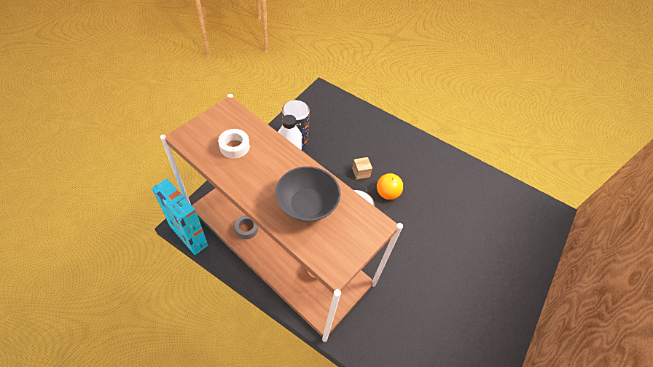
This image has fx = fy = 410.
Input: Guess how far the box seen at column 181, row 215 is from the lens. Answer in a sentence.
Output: From where the picture was taken, the box seen at column 181, row 215 is about 75.5 cm away.
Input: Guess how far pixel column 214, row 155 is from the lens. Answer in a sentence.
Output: From where the picture was taken, pixel column 214, row 155 is about 71.4 cm away.
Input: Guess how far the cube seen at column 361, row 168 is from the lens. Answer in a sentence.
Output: From where the picture was taken, the cube seen at column 361, row 168 is about 99.8 cm away.
